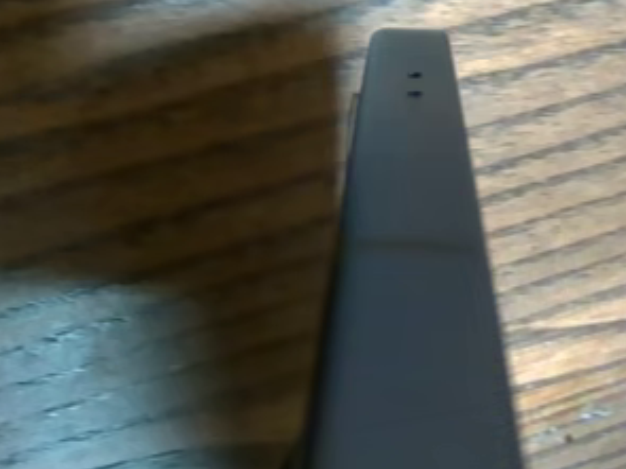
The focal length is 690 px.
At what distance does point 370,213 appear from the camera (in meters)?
0.066

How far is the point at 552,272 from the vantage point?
0.123 m

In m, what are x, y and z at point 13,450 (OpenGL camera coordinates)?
(-0.042, -0.031, -0.102)

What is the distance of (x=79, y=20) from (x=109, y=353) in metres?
0.046

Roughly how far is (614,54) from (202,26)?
2.54 inches

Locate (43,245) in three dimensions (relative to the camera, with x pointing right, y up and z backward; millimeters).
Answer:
(-33, -1, -88)

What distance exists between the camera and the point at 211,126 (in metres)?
0.088

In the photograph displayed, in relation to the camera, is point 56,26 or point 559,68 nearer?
point 56,26

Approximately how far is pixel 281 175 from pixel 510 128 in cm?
3.7

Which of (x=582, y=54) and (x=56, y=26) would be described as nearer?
(x=56, y=26)

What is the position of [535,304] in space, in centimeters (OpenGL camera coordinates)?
(4.1, -1.3, -12.6)

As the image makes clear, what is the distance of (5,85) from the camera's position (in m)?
0.078

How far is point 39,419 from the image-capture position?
10.1cm

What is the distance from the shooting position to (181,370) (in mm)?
105

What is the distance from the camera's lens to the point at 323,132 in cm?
9.4

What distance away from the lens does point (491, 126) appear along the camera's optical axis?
0.337 ft

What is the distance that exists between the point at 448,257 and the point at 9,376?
6.5cm

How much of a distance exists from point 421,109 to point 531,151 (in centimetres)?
3.8

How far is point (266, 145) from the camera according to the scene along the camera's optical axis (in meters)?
0.092

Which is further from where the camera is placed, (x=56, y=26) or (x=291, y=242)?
(x=291, y=242)
